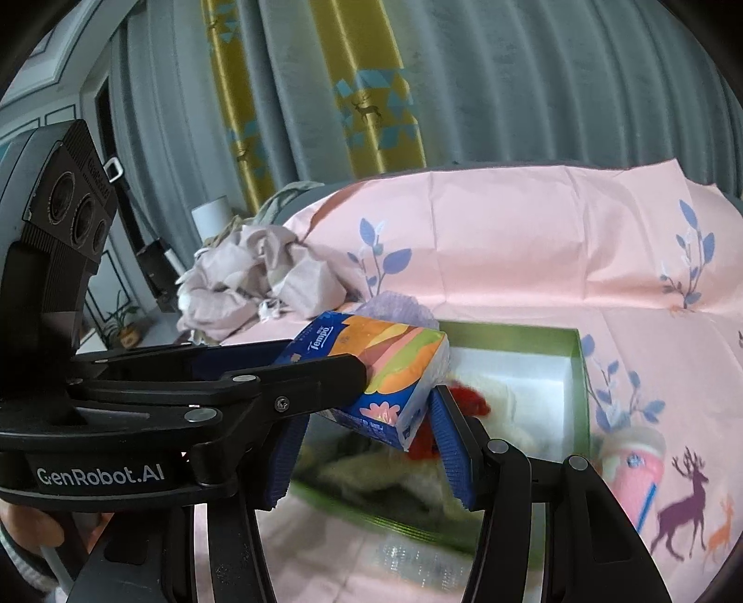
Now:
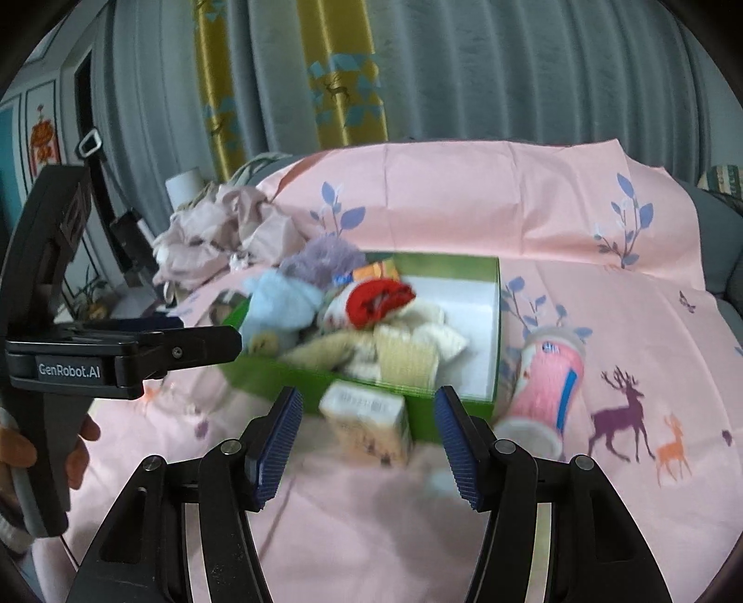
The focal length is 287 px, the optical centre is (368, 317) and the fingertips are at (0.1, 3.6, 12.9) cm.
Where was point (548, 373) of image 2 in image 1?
[630, 493]
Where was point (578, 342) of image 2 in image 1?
[660, 441]
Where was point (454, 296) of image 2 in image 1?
[522, 371]
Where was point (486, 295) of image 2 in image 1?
[559, 371]
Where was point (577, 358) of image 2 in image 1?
[660, 465]
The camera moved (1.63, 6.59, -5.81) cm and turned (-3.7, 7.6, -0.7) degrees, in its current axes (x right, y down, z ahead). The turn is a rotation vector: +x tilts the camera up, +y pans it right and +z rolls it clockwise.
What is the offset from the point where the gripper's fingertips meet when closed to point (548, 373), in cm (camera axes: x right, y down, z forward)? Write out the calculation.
Match in image 1: (630, 493)
Lens distortion: too large to triangulate
Depth by eye ≈ 18.3 cm
Right of the camera ≈ 13.5 cm
Down from the camera ≈ 4.2 cm
From the fingertips = (right, down, depth) − fingertips = (13.5, 4.2, 18.3) − (0.1, 3.6, 12.9) = (13.4, 0.6, 5.4) cm
Between the fingers? no
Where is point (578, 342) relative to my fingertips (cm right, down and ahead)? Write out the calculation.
Match in image 1: (660, 441)
Lens distortion: too large to triangulate
Depth by eye ≈ 19.9 cm
Right of the camera ≈ 18.1 cm
Down from the camera ≈ 2.1 cm
From the fingertips = (right, down, depth) − fingertips = (18.1, 2.1, 19.9) − (0.1, 3.6, 12.9) = (18.0, -1.5, 7.0) cm
Between the fingers? no
